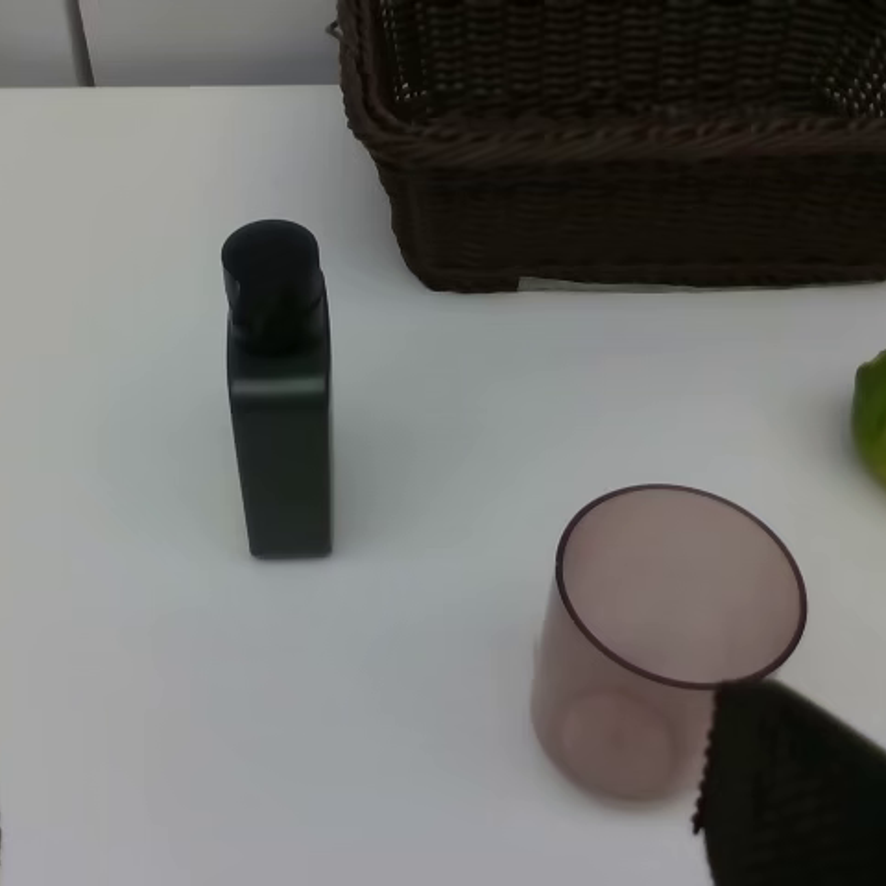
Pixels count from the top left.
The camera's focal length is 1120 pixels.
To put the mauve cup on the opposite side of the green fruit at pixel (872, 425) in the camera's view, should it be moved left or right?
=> right
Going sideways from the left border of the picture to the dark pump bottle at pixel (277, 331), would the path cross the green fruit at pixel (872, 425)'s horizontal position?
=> no
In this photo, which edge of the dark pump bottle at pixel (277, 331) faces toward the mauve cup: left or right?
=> right
